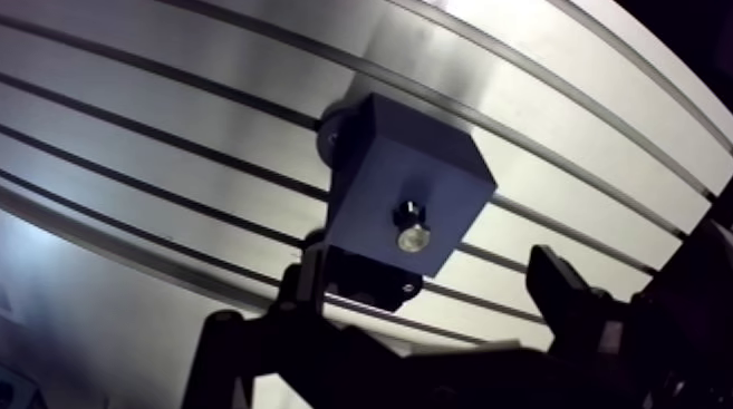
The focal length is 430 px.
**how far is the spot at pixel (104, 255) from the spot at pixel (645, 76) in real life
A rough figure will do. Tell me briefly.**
470mm

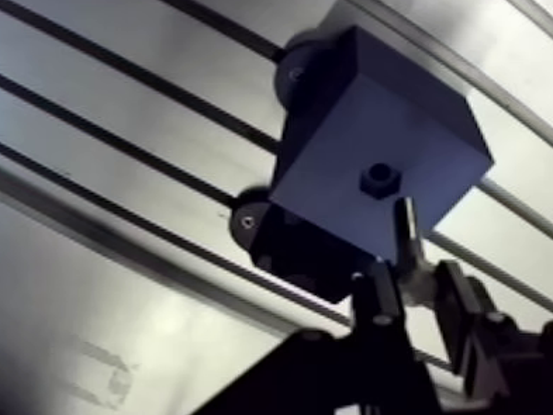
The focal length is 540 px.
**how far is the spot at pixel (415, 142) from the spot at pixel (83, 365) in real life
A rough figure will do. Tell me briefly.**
361mm

